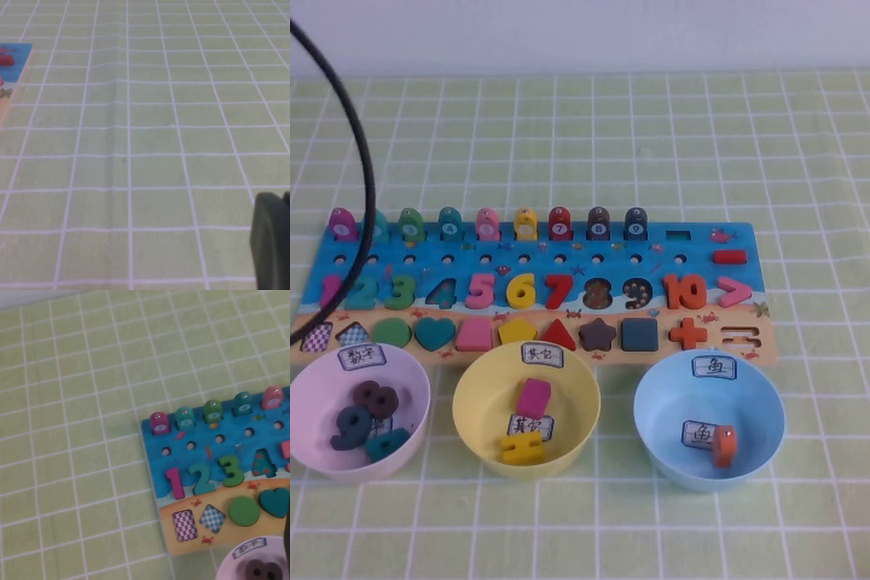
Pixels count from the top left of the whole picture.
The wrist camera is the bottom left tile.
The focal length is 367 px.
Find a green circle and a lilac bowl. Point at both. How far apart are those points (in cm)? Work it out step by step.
Green circle: at (244, 512), depth ≈ 43.7 cm
Lilac bowl: at (227, 569), depth ≈ 38.9 cm
Gap in the image plane ≈ 5.8 cm
Depth gap = 43.7 - 38.9 = 4.8 cm
Distance = sqrt(gap in the image plane^2 + depth gap^2) = sqrt(5.8^2 + 4.8^2) = 7.5 cm
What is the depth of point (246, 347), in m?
0.572
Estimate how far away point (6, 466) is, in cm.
50.8
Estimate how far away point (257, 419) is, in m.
0.500
